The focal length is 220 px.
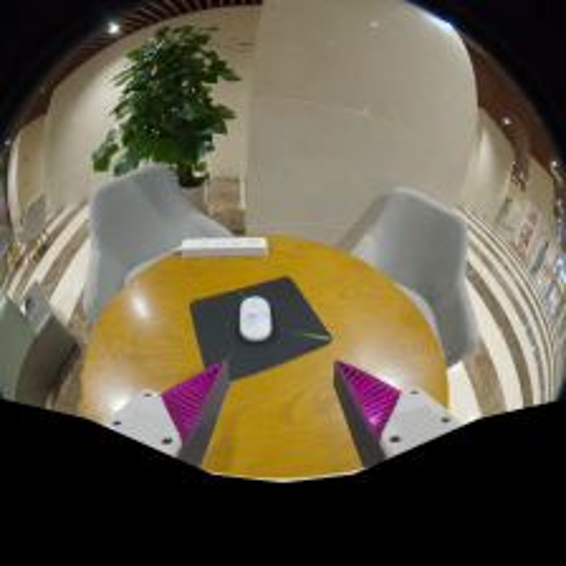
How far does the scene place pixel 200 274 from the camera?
525 millimetres

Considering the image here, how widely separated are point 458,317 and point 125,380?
1.166 metres

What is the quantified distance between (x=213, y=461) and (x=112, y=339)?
321 mm

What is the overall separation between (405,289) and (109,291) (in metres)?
1.402

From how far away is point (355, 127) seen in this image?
76.7 centimetres

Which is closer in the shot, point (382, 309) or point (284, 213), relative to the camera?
point (382, 309)

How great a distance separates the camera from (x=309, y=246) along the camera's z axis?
2.124 ft

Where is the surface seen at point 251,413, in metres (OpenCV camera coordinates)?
(-0.051, 0.210, 0.307)

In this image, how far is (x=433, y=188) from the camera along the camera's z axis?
1.030 metres

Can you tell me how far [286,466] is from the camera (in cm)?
24.5

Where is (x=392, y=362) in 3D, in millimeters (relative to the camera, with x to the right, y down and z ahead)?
(223, 164, 390)

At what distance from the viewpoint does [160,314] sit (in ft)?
1.391

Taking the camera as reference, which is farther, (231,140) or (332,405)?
(231,140)

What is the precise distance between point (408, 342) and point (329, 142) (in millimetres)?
844

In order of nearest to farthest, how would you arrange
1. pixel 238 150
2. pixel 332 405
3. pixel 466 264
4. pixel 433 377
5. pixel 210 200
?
pixel 332 405, pixel 433 377, pixel 466 264, pixel 210 200, pixel 238 150

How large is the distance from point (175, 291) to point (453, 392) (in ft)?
5.874

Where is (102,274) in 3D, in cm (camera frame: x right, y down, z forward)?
(-76.1, -3.4, 69.2)

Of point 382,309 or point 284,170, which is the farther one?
point 284,170

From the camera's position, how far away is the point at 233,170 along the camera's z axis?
3.183 m

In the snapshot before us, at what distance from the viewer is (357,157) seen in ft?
2.892

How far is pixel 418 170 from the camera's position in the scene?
3.092 feet

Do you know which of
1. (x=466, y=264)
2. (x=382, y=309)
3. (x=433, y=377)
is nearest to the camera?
(x=433, y=377)

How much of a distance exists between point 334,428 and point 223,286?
14.95 inches
